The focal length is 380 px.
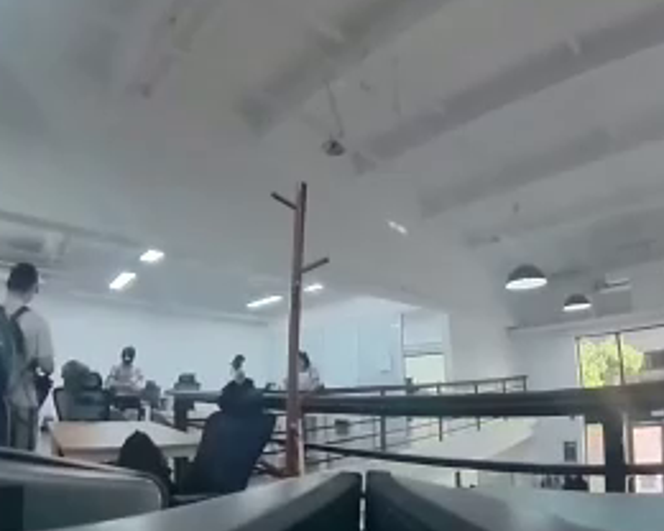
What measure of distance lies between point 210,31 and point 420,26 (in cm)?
163.9

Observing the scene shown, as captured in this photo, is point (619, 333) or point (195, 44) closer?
point (195, 44)

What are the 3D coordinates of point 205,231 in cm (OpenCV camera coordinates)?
(-127.1, -35.0, 383.4)

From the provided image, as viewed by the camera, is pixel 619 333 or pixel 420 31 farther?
pixel 619 333

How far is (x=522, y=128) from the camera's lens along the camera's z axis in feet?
12.380

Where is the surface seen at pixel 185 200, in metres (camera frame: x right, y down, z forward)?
(-1.438, -0.640, 3.694)

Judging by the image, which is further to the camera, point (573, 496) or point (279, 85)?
point (279, 85)

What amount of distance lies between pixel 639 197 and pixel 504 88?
256.8 centimetres

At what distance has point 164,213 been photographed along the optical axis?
3598mm

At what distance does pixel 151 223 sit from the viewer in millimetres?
3534

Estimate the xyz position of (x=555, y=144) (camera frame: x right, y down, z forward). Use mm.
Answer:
(2524, -1424, 3909)

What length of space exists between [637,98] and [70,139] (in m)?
5.328

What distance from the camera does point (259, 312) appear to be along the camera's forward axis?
19.194 feet

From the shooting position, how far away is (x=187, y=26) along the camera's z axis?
8.265 ft

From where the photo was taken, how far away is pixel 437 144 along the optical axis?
13.638 ft

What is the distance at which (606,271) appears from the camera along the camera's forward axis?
17.488 ft

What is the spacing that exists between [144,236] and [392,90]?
269.8 centimetres

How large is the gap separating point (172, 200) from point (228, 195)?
0.564 metres

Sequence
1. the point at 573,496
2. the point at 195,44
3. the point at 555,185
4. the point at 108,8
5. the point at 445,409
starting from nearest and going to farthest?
the point at 573,496 → the point at 445,409 → the point at 108,8 → the point at 195,44 → the point at 555,185

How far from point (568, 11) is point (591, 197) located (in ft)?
9.062

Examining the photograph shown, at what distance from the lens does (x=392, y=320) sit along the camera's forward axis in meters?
5.632

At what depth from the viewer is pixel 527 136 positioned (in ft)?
12.685

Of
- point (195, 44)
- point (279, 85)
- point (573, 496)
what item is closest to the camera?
point (573, 496)
